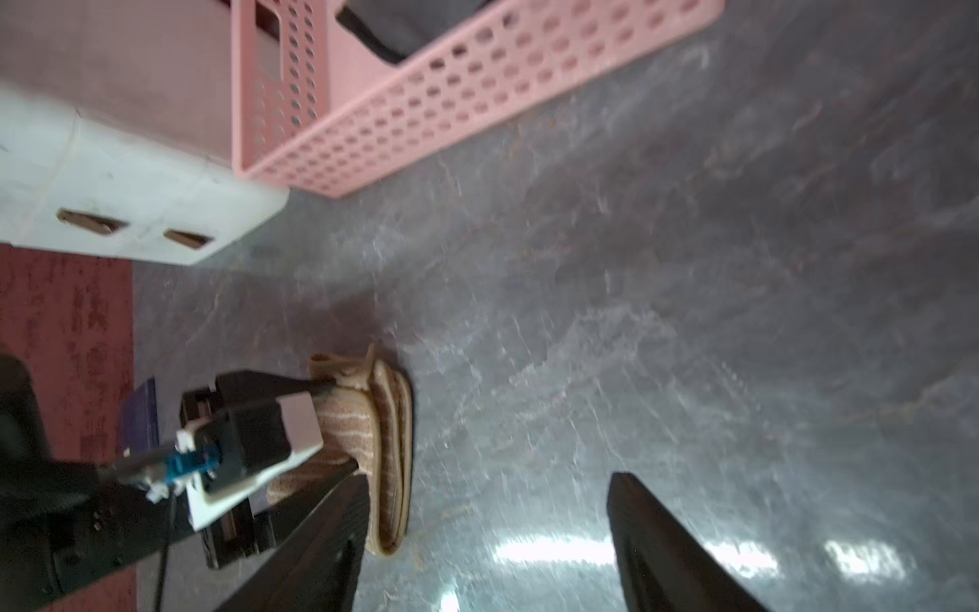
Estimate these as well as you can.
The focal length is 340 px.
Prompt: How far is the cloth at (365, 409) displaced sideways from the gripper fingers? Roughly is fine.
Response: Left: 0.10 meters.

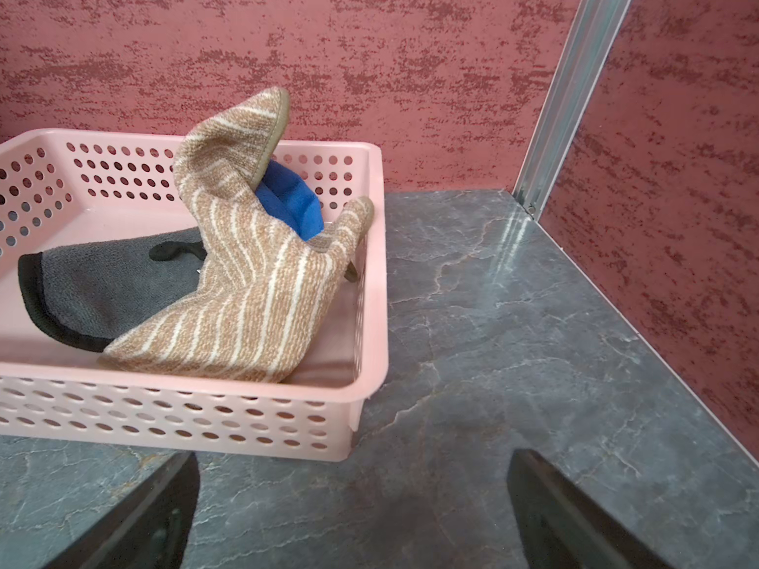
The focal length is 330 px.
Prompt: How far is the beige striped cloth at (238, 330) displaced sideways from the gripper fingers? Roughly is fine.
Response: Left: 0.06 meters.

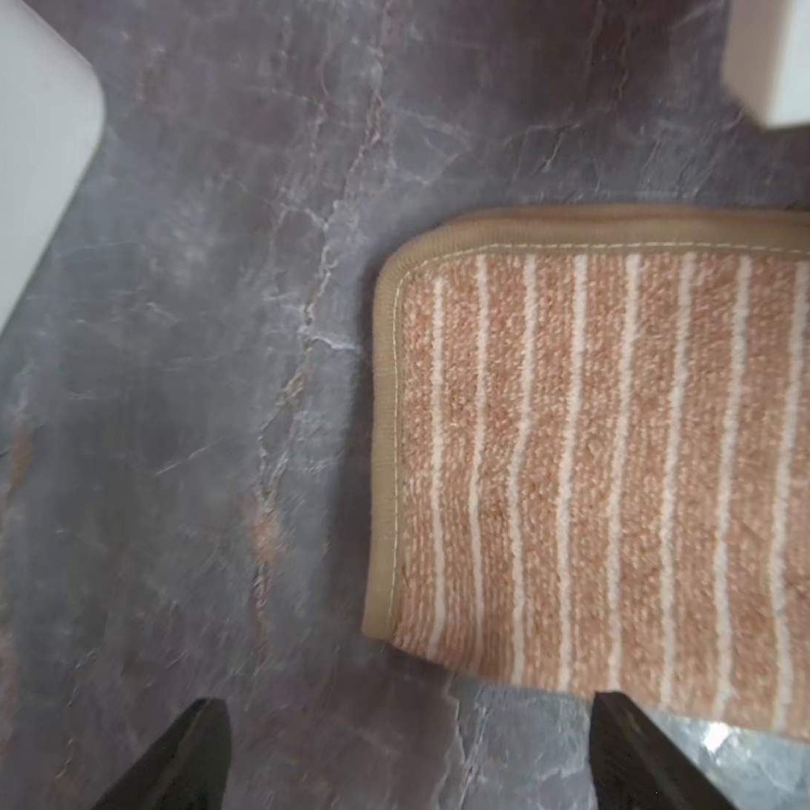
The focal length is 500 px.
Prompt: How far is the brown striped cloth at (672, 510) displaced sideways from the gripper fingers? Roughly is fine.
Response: Right: 0.07 meters.

